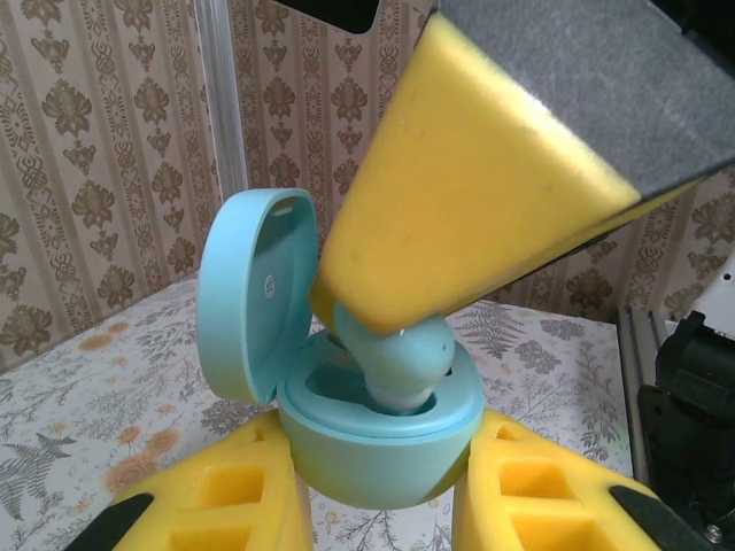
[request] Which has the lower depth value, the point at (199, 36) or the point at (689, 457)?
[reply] The point at (689, 457).
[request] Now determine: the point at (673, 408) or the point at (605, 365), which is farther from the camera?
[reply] It would be the point at (605, 365).
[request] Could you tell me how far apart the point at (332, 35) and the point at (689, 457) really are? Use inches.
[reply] roughly 28.8 in
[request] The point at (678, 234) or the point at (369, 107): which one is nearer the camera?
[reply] That's the point at (678, 234).
